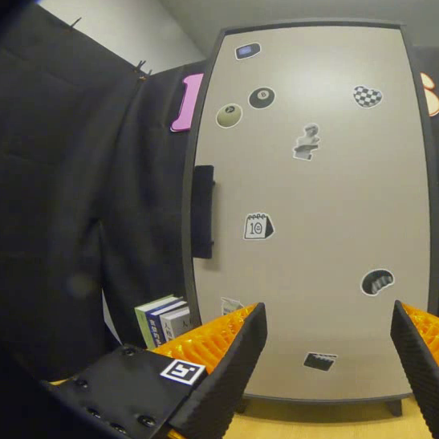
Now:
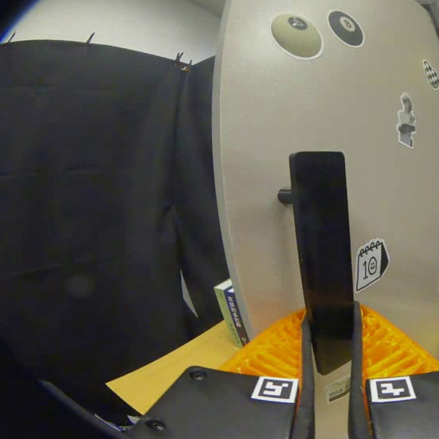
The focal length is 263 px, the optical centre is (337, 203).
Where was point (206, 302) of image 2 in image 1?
[127, 323]
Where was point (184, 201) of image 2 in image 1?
[117, 217]
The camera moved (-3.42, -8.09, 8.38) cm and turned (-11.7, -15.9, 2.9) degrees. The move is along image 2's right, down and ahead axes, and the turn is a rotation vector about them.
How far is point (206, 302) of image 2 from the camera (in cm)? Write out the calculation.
In image 1: (127, 323)
Lens distortion: too large to triangulate
Estimated depth ~ 102.4 cm
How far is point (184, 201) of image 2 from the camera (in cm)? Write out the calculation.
In image 1: (117, 217)
Lens distortion: too large to triangulate
Estimated depth ~ 99.5 cm
